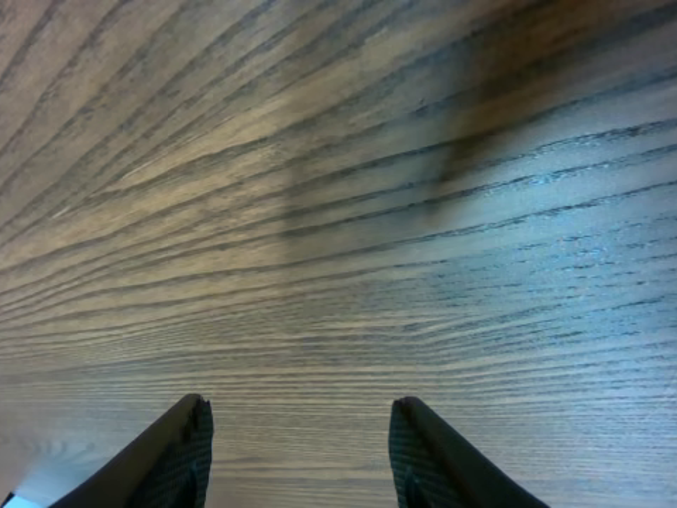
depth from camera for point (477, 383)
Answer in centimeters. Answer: I'd say 14.2 centimeters.
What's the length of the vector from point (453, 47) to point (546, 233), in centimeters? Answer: Approximately 4.4 centimeters.
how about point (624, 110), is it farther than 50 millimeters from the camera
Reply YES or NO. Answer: YES
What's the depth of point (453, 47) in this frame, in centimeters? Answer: It's 7.8 centimeters away.
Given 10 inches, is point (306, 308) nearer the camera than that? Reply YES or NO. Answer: YES
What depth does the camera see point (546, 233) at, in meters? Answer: Looks like 0.099 meters.
